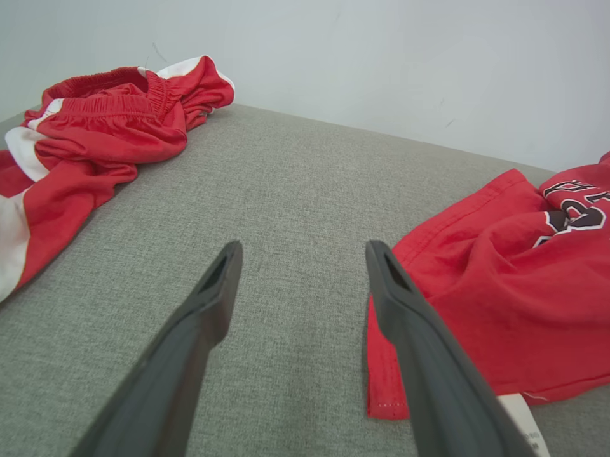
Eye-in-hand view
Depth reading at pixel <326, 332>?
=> 17 cm
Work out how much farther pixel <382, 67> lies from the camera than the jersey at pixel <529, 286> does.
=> 36 cm
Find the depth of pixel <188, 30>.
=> 52 cm
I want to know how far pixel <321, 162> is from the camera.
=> 30 cm
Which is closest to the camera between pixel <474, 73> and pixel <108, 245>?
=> pixel <108, 245>
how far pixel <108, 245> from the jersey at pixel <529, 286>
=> 26 cm
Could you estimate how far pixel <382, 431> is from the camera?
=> 14 cm
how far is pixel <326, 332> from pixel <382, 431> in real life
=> 5 cm
